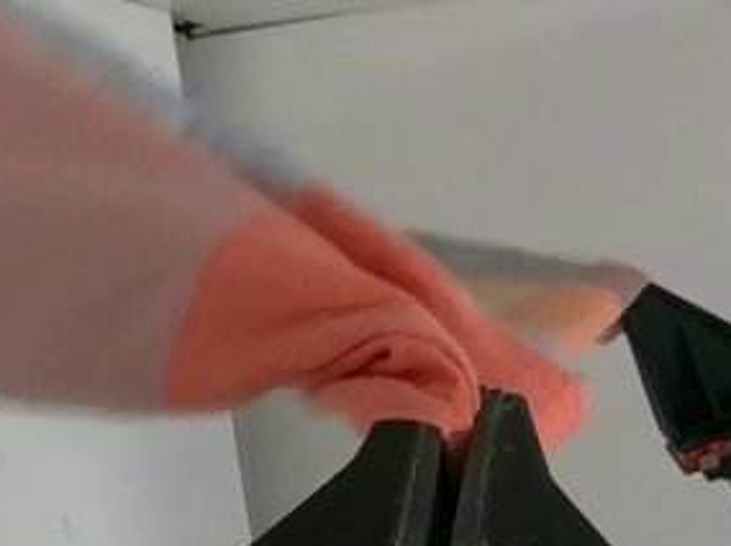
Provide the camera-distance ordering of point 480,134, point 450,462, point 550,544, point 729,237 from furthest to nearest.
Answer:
point 480,134, point 729,237, point 450,462, point 550,544

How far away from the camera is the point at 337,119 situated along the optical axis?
90.1 cm

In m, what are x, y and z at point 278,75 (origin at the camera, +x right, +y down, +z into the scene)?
(-0.075, -0.175, 0.915)

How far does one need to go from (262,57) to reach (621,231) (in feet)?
1.159

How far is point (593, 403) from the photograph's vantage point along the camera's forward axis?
33.31 inches

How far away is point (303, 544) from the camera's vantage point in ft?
0.290

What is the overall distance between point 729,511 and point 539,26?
438 mm

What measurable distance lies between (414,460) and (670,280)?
75.1 cm

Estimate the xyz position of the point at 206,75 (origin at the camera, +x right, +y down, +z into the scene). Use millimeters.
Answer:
(-140, -177, 937)

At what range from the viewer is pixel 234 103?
93.0cm

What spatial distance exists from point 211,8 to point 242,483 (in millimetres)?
399

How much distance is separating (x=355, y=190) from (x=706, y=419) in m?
0.496

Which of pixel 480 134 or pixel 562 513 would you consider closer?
pixel 562 513

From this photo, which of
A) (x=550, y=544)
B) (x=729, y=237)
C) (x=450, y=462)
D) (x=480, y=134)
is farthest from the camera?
(x=480, y=134)

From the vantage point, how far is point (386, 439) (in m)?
0.118

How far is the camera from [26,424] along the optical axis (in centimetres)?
64.2

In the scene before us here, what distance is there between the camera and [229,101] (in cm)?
93.2

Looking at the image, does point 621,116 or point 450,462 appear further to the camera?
point 621,116

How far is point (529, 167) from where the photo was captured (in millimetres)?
849

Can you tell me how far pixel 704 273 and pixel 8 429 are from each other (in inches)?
20.90

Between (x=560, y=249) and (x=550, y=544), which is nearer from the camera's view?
(x=550, y=544)

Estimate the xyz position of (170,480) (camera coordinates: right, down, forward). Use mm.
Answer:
(-146, 158, 785)

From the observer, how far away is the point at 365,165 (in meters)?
0.896
